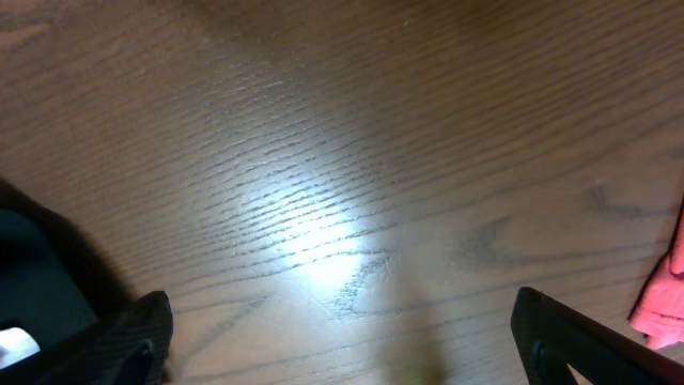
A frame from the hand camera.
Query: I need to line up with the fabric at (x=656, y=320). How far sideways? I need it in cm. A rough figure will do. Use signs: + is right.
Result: 22
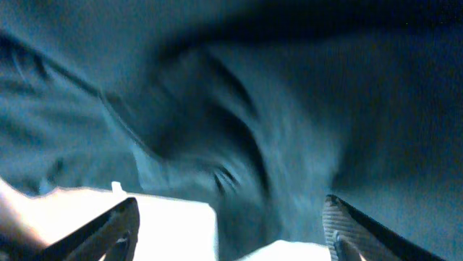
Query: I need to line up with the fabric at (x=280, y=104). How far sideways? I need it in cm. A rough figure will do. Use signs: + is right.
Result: 3
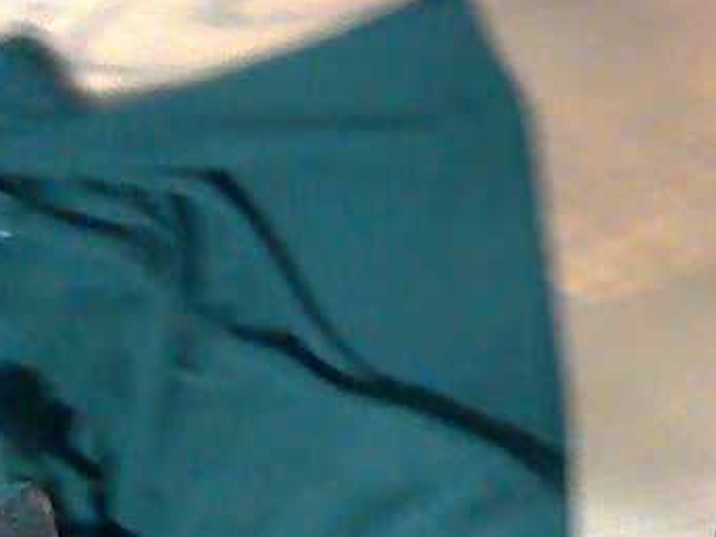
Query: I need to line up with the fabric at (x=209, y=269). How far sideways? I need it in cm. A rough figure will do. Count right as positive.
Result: -12
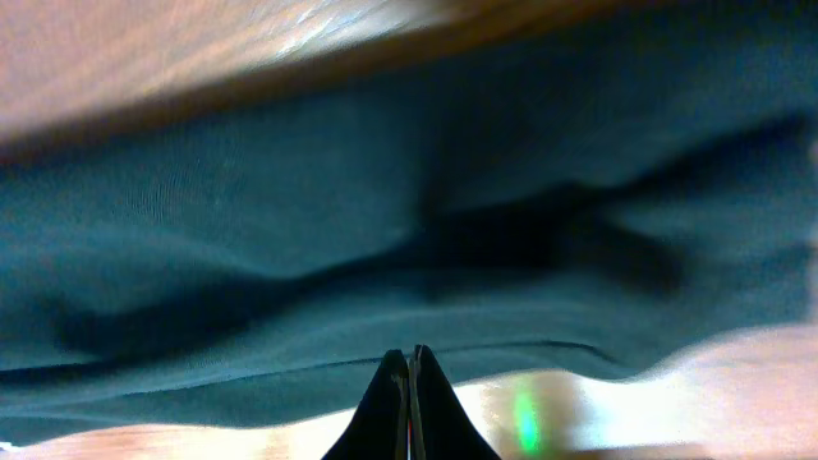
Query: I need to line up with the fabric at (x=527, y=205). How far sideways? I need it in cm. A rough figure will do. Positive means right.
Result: 4
